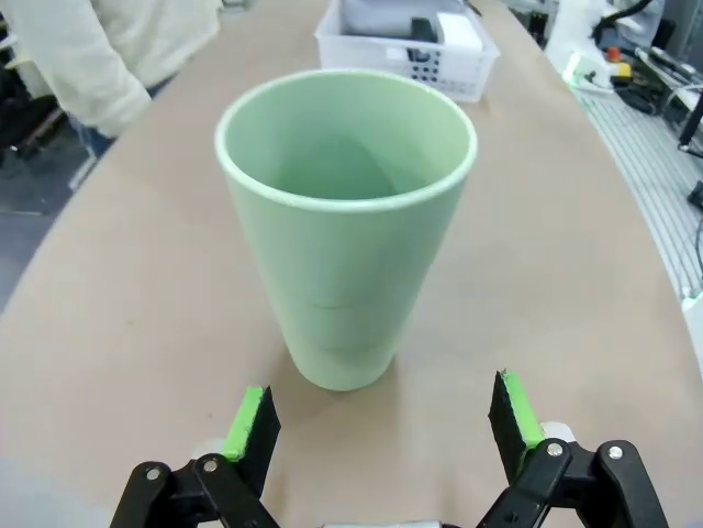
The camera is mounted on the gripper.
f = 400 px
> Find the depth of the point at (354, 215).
It's about 3.9 in away.
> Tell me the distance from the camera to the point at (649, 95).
32.7 in, roughly.
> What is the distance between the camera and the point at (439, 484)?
8.0 in.
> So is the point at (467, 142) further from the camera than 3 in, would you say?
Yes.
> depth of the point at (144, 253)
11.4 in or so.
